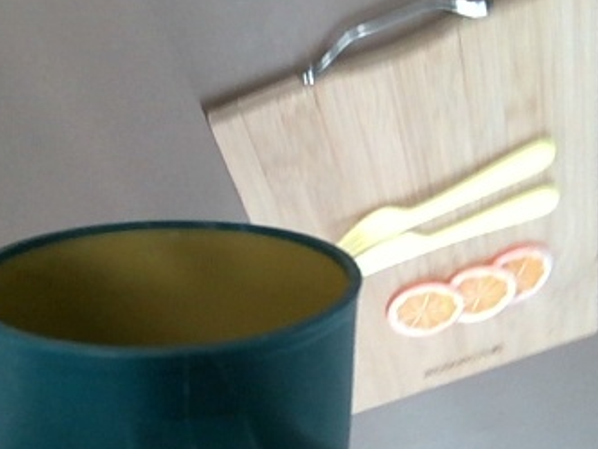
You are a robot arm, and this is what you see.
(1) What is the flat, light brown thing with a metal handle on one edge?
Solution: It is a wooden cutting board.
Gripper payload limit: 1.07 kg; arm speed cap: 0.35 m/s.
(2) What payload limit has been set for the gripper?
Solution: The gripper's payload limit is 1.07 kg.
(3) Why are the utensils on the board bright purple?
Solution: They're pale yellow, not purple.
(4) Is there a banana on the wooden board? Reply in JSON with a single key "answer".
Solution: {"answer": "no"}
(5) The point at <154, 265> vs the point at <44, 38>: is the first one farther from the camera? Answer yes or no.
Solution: No
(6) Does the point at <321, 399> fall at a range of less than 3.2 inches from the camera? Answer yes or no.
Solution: No
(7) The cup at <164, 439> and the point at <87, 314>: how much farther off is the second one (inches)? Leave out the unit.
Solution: 2.2
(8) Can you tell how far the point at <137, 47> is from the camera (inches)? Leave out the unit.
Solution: 15.6
